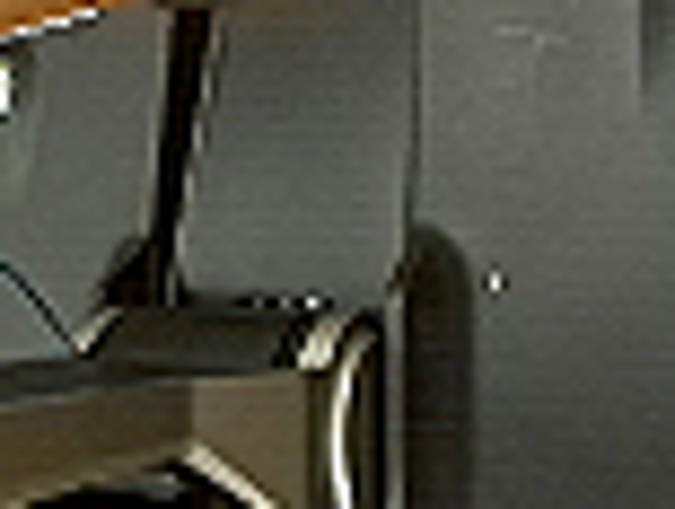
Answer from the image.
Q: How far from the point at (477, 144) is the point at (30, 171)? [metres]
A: 0.35 metres.
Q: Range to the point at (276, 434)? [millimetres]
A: 352 millimetres.
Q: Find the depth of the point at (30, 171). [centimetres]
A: 61 centimetres.
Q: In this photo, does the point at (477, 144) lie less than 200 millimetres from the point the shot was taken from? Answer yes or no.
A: No.
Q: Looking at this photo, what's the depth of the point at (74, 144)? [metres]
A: 0.60 metres.
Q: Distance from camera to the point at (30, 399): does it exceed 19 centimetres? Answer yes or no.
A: Yes.
